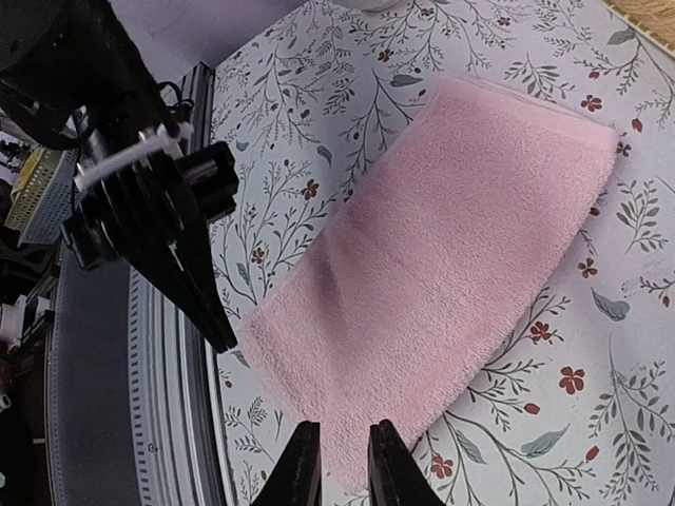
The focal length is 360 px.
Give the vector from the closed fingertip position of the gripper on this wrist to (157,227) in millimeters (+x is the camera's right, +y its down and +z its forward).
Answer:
(-85, -63, 58)

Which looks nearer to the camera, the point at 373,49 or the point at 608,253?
the point at 608,253

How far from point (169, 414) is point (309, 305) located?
8.44 inches

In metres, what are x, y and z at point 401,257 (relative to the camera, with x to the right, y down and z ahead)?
(0.043, 0.005, 0.247)

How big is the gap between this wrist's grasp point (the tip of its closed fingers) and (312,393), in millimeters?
163

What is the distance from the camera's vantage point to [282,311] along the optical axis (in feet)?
0.93

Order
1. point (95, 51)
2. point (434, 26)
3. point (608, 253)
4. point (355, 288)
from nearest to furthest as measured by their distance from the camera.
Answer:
1. point (95, 51)
2. point (608, 253)
3. point (355, 288)
4. point (434, 26)

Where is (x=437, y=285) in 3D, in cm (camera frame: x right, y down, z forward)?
(6.4, 2.2, 22.7)

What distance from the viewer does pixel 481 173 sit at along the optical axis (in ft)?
0.78

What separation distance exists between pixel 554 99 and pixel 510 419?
0.23 metres

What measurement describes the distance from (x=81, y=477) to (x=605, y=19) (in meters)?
0.90

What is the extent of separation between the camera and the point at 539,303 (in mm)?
196

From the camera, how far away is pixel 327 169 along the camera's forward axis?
0.32 metres

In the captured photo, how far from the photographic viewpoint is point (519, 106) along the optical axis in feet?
0.78

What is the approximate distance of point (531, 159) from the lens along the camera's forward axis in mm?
221

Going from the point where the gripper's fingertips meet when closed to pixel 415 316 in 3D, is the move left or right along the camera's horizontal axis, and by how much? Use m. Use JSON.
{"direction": "right", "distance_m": 0.048}

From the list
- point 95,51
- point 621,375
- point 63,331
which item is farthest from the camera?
point 63,331

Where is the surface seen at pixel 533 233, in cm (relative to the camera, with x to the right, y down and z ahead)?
(12.2, -1.1, 20.4)

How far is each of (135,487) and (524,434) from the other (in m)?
0.42

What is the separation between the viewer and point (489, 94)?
25.5 cm

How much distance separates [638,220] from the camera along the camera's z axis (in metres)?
0.17

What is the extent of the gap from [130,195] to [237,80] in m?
0.40

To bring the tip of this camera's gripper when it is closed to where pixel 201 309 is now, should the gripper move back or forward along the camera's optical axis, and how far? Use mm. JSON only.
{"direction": "forward", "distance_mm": 83}

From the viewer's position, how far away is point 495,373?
197 millimetres

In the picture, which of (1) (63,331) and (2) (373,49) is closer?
(2) (373,49)

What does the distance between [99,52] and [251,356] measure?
0.25 m

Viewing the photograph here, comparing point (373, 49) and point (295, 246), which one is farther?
point (373, 49)
